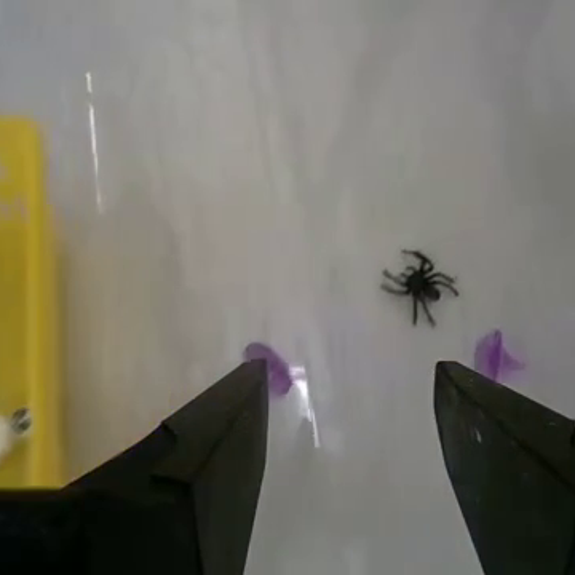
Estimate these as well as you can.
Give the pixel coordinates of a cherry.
No cherry in view, so I can't say.
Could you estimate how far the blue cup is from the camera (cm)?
The camera can't see the blue cup from here.
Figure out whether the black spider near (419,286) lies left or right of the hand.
right
